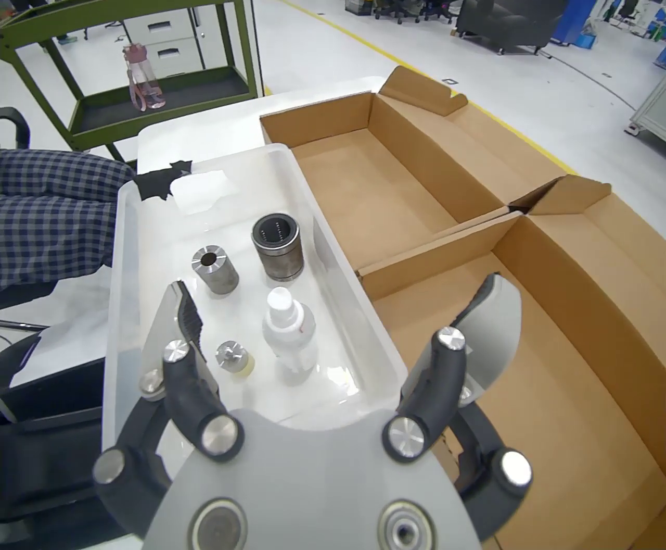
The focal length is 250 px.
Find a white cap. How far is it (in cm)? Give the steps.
Position in the image: (283, 308)
Edges: (268, 316), (295, 300)
Size in pixels = √((295 - 268)² + (316 - 300)²) = 31 px
Physical size ≈ 2.0 cm
Depth = focal length × physical size / size in pixels = 250 × 2.0 / 31 = 16.1 cm
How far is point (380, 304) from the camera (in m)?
0.29
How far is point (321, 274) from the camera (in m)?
0.31
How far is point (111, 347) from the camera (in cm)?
17.5
